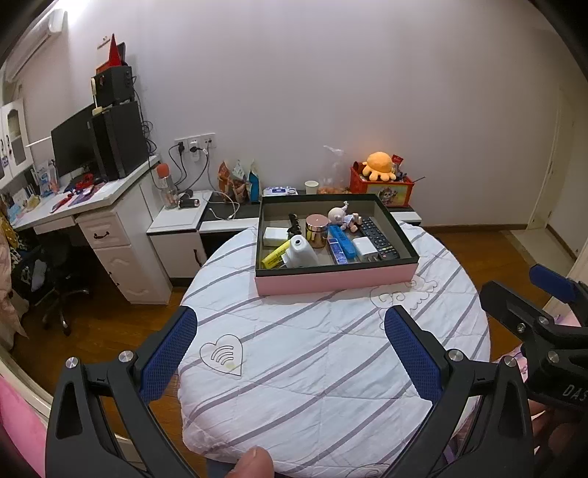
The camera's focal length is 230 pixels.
**Tell me how far into the scene the white charger @ (364, 247) sits, measured from the camera.**
42.2 cm

**Tell me how far it is between the white charger @ (364, 247) and the white bottle @ (301, 252).**
13.3 cm

**I wonder if the blue case @ (341, 238) is further away from the camera than the surface at (241, 153). Write 1 for yes and 0 for no.**
0

**Which is closest to the camera between the yellow marker @ (273, 254) and the small doll @ (340, 216)?**
The yellow marker

**Estimate the distance between the camera and the white bottle @ (301, 252).**
37.7 cm

**How far is it from the blue case @ (341, 238) over to the pink box @ (336, 282)?**
12.0 cm

**Calculate the distance from the round table @ (301, 367) to the surface at (428, 203).**
163.6 cm

**Depth estimate for the copper jar @ (316, 229), please.**
43.0 cm

